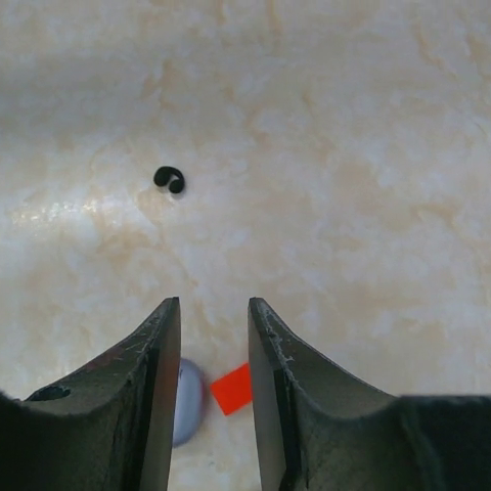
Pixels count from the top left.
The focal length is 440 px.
Operator: Is the rounded grey pod found on the right side of the jaws from the camera's view? Write 1 for yes and 0 for no.
Robot: 0
Operator: Operator question: is the earbud at (167, 176) to the gripper's left in this view? Write 1 for yes and 0 for no.
Robot: 1
Operator: Tell me the along-axis distance from the gripper's tips to the rounded grey pod. (in mm) Tell me briefly.
Robot: Approximately 52 millimetres.
Operator: Report the distance the earbud at (167, 176) lies ahead of the fingertips along the gripper's heading. (in mm) Tell me briefly.
Robot: Roughly 209 millimetres.
